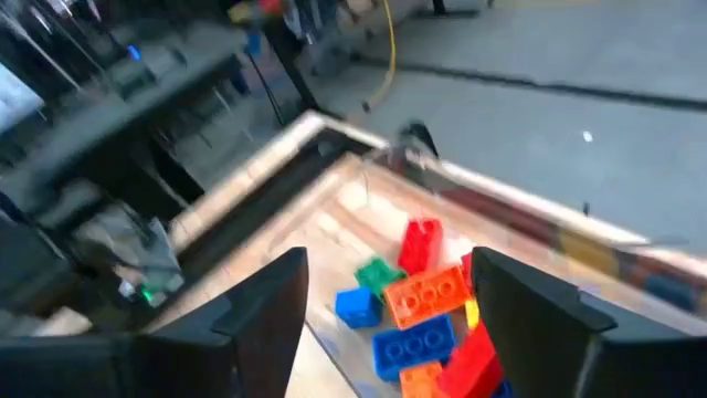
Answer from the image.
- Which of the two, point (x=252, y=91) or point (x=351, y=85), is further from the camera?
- point (x=252, y=91)
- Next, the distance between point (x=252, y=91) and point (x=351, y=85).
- 1.12 meters
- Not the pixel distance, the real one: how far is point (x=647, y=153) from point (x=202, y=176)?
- 2.65 meters
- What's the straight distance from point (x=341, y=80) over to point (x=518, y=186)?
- 1.93 meters
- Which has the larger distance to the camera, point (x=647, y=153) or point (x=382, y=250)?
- point (x=647, y=153)
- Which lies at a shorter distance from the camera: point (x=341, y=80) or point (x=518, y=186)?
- point (x=518, y=186)
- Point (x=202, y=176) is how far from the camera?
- 2.69 meters
